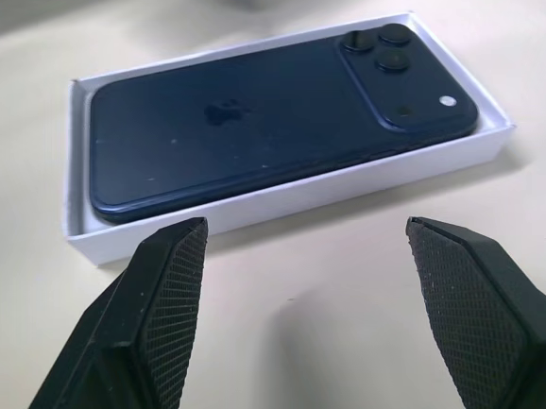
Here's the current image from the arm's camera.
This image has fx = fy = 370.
Which is at a greater distance from the camera, point (112, 299) or point (362, 123)?
Answer: Point (362, 123)
I'm checking: point (116, 220) further than 30 centimeters from the camera?
Answer: No
ok so point (264, 400) and point (360, 201), which one is further away from the camera in this shot
Answer: Point (360, 201)
Looking at this photo, what's the depth of point (278, 249)?
Answer: About 14.9 centimeters
